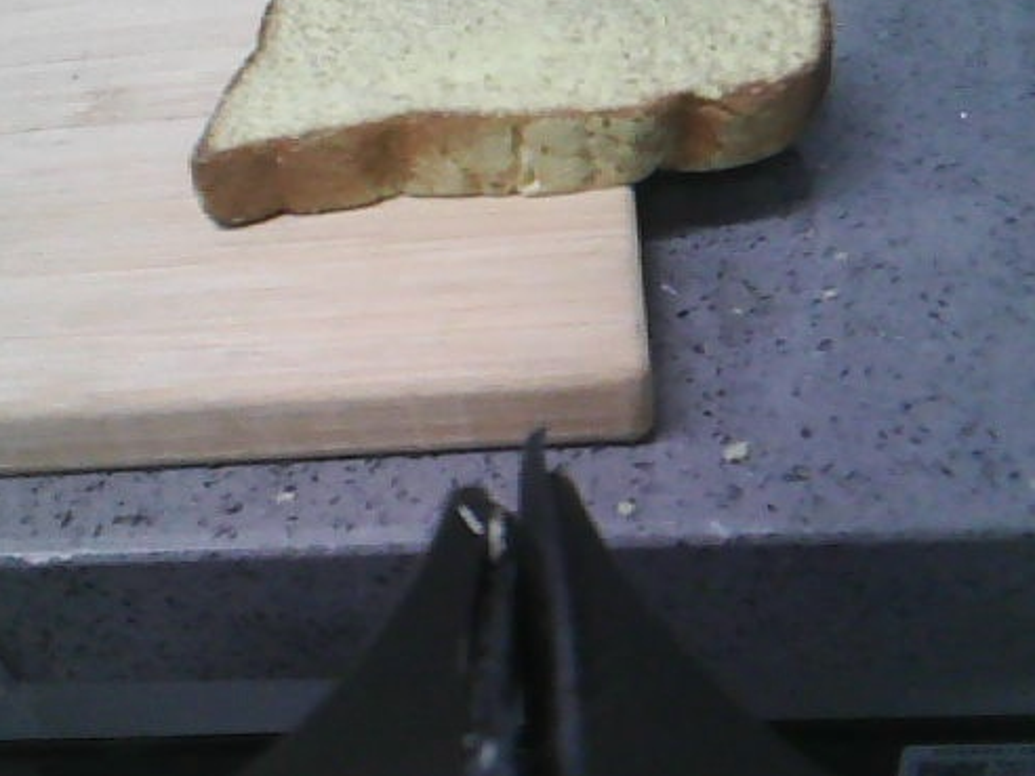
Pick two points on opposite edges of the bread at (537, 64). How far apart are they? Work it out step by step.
Physical span ≈ 13.8 cm
Edge pixels: (225, 95), (830, 36)
Apparent span = √((830 - 225)² + (95 - 36)²) = 608 px
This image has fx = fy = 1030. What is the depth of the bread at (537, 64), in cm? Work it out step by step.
Distance = focal length · physical span / apparent span = 1030 · 13.8 / 608 = 23.4 cm
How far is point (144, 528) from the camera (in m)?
0.180
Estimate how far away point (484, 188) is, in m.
0.224
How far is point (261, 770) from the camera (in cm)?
6.5
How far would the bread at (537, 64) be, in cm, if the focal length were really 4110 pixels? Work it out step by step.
Distance = focal length · physical span / apparent span = 4110 · 13.8 / 608 = 93.3 cm
